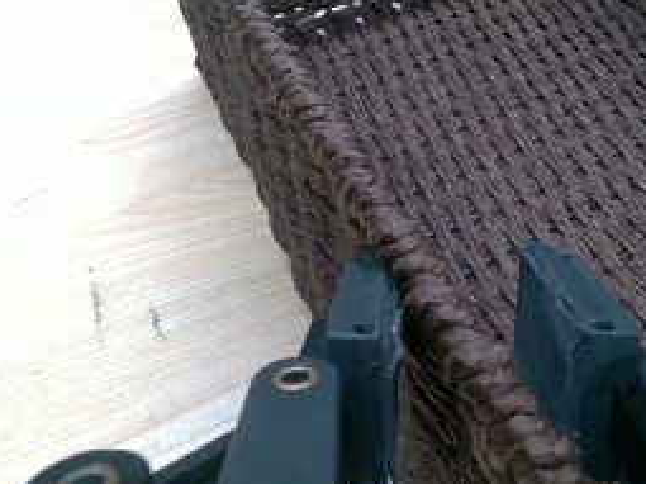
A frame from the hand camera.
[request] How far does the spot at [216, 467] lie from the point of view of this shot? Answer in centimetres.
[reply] The distance between the lens and the spot at [216, 467] is 7.1 cm.
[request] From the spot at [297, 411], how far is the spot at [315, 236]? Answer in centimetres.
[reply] The spot at [297, 411] and the spot at [315, 236] sit about 11.0 cm from each other.
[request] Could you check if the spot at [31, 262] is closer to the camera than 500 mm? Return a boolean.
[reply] True
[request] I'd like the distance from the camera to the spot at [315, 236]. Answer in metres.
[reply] The spot at [315, 236] has a depth from the camera of 0.173 m.
